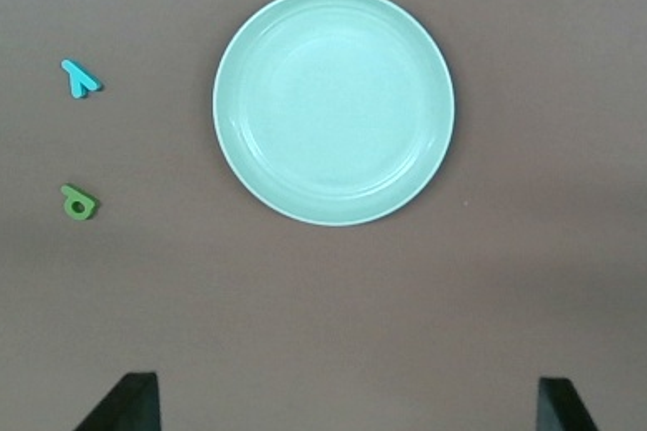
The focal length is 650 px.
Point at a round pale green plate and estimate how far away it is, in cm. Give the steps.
Location: (335, 100)
Edges: (213, 106), (453, 106)
Apparent size = 453 - 213 = 240 px
Actual size: about 19.9 cm
Depth = focal length * actual size / apparent size = 650 * 19.9 / 240 = 53.9 cm
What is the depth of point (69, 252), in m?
0.585
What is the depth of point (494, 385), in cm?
61.1
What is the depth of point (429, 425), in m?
0.620
